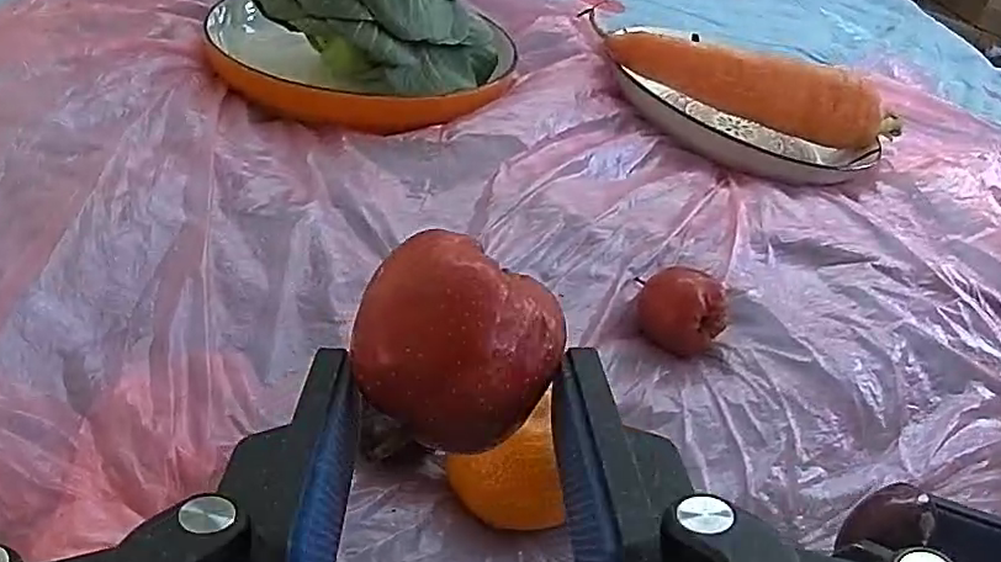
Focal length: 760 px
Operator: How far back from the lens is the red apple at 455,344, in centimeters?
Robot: The camera is separated from the red apple at 455,344 by 11 centimeters.
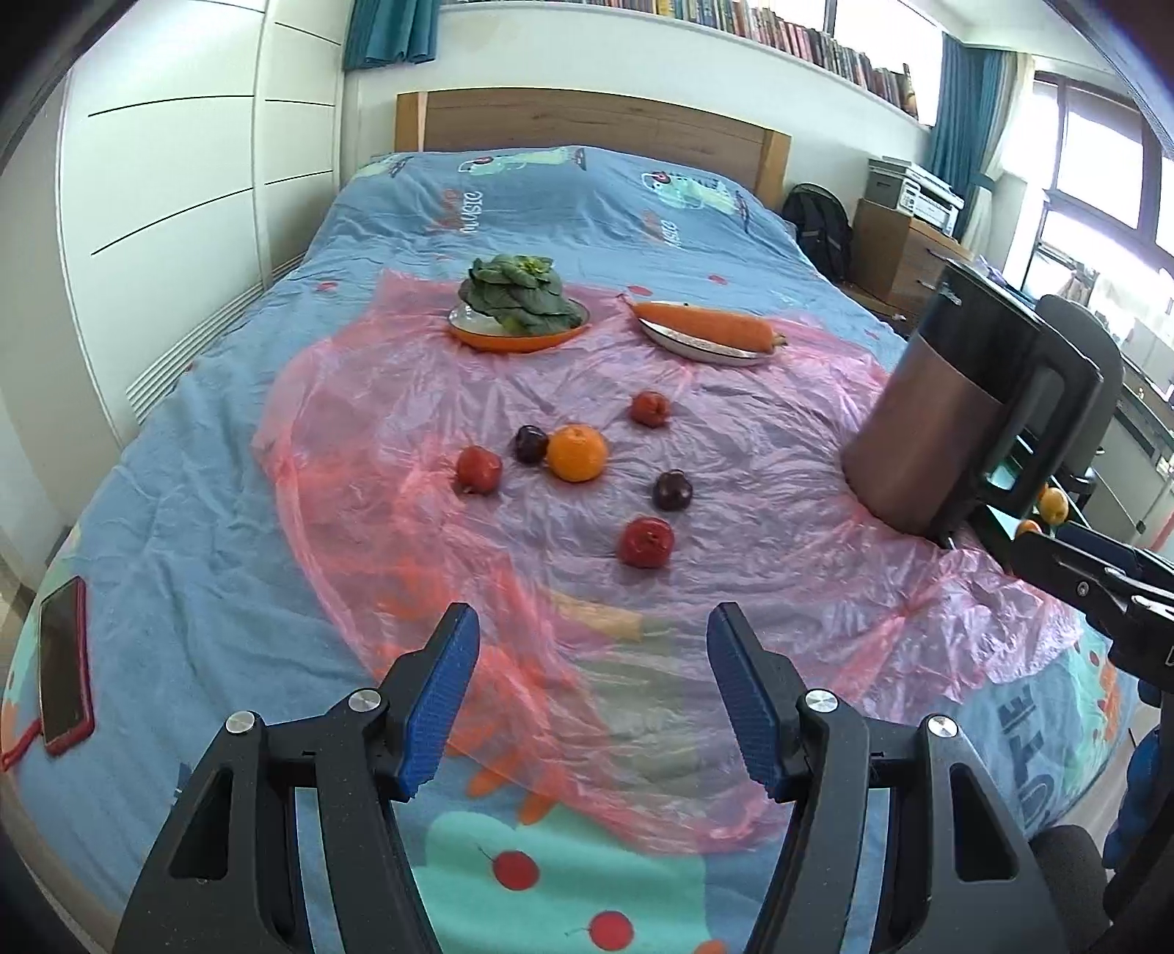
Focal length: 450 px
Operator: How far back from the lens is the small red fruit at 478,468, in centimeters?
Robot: The camera is separated from the small red fruit at 478,468 by 30 centimeters.
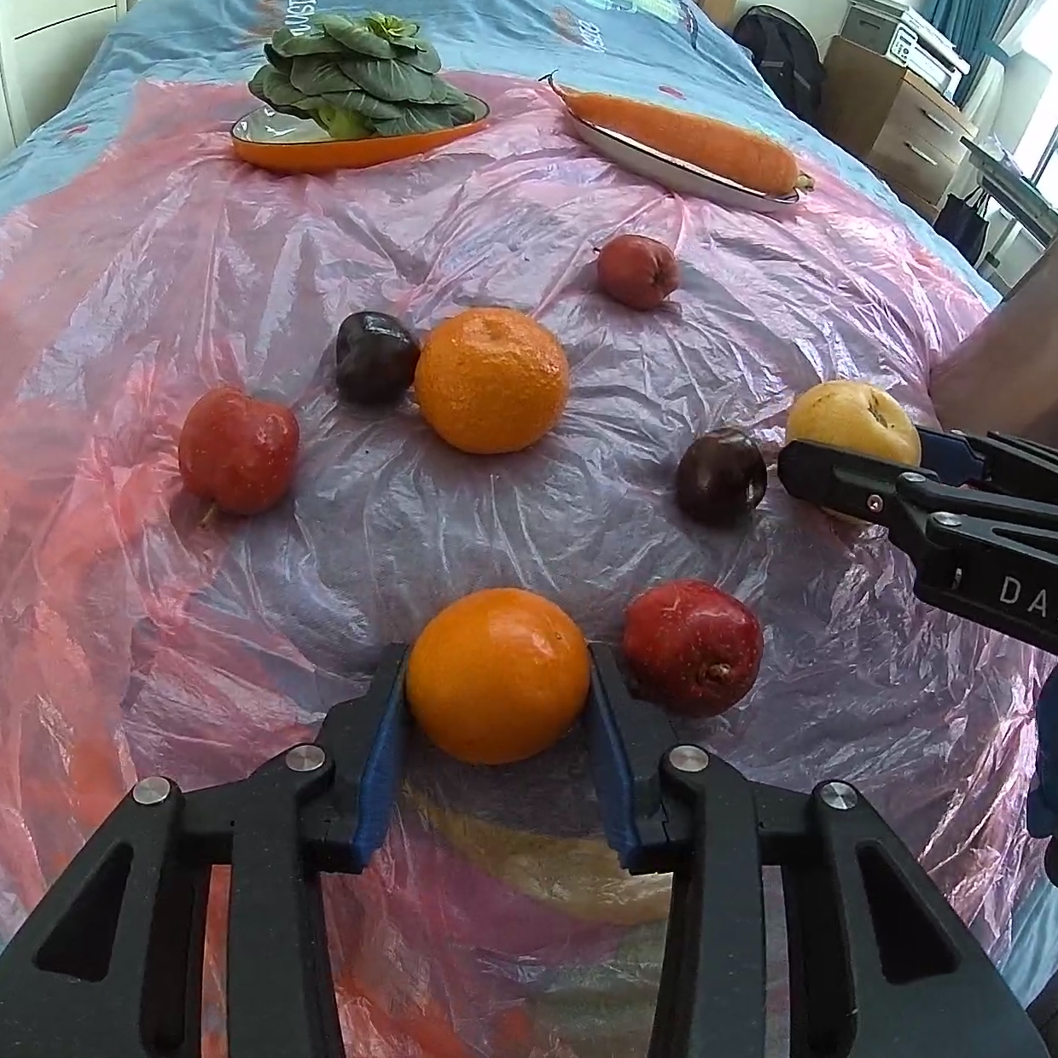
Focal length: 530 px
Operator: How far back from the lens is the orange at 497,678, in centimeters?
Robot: The camera is separated from the orange at 497,678 by 9 centimeters.
